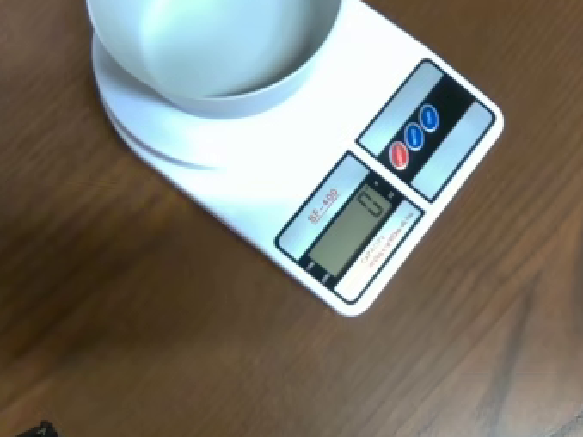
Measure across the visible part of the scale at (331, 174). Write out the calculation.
True span ≈ 15.0 cm
Edges: (205, 206), (362, 4)
Apparent span = √((362 - 205)² + (206 - 4)²) = 256 px
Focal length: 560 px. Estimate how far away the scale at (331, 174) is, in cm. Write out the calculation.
Distance = focal length · true span / apparent span = 560 · 15.0 / 256 = 32.8 cm
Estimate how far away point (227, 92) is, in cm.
28.7
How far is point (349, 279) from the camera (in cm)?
30.3
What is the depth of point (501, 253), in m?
0.327
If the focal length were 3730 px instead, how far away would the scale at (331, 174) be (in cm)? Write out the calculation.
Distance = focal length · true span / apparent span = 3730 · 15.0 / 256 = 218.6 cm
